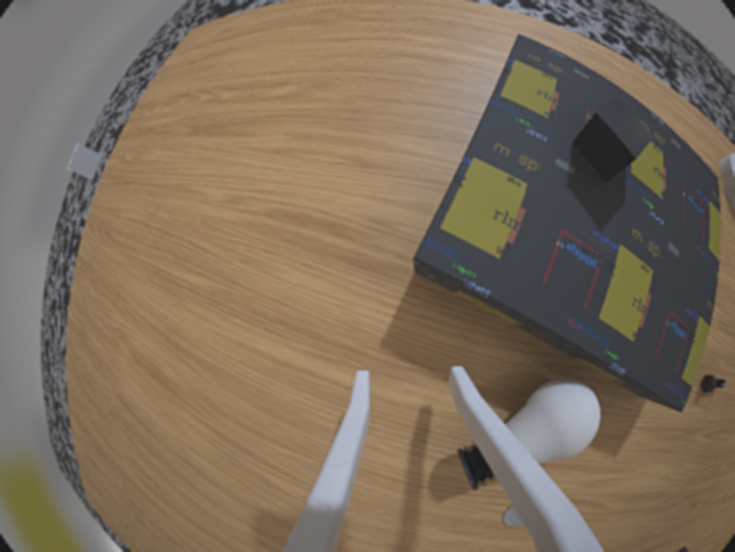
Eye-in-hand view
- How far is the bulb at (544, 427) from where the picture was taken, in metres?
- 0.092 m
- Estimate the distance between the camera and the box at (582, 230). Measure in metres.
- 0.093 m
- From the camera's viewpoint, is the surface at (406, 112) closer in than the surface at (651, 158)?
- nope
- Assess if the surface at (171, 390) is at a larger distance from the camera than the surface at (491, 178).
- yep
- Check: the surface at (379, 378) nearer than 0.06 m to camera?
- nope
